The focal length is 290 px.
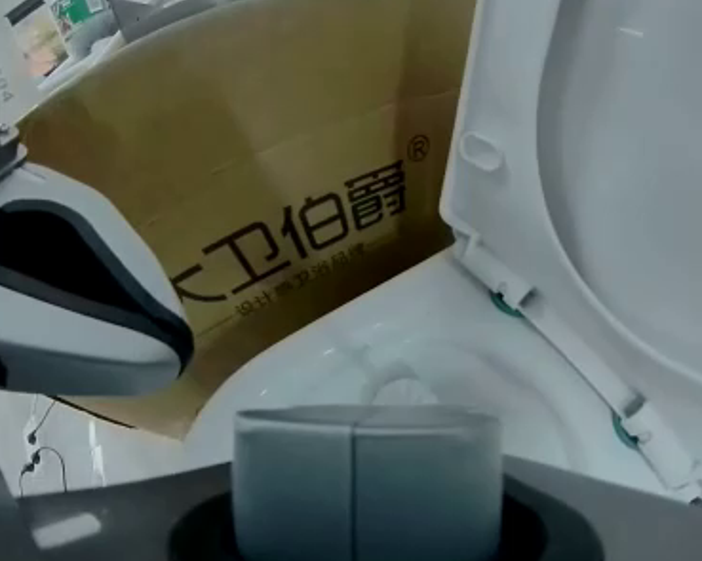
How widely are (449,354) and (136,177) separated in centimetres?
36.2

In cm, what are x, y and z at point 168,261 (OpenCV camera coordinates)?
(-19.2, -2.2, 28.2)

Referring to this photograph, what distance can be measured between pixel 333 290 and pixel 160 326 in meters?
0.335

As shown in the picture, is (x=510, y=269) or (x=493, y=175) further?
(x=510, y=269)

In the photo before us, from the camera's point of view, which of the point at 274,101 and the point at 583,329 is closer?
the point at 583,329

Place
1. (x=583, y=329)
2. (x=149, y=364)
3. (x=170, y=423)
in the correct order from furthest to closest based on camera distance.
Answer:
(x=170, y=423) → (x=583, y=329) → (x=149, y=364)

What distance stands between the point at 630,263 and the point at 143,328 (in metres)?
0.251

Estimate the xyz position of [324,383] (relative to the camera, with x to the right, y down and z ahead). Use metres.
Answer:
(-0.032, 0.116, 0.313)

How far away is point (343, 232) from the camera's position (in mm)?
366

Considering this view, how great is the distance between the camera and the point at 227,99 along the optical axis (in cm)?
21.4

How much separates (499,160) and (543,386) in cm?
19.8

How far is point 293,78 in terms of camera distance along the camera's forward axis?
227 mm

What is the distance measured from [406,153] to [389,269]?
183 mm

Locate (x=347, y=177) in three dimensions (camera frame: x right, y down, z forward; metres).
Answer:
(-0.006, -0.116, 0.319)

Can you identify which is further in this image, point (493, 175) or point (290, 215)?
point (290, 215)

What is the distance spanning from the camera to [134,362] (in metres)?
0.079

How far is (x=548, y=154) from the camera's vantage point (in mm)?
155

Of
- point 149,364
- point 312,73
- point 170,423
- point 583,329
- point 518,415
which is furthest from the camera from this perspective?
point 170,423

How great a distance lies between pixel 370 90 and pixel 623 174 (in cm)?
23.5

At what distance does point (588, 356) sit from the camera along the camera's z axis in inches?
7.27

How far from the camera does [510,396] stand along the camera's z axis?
0.895 feet

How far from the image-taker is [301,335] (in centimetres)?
28.4

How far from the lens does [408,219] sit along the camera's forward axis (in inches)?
15.74
